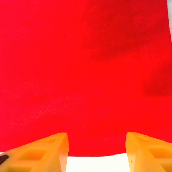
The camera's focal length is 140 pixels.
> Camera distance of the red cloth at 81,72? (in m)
0.116m
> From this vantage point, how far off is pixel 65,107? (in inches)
5.3in
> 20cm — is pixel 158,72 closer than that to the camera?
yes
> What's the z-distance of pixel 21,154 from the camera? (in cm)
6.7cm
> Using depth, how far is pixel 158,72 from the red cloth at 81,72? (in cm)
5.8cm
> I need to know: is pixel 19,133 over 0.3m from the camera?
no
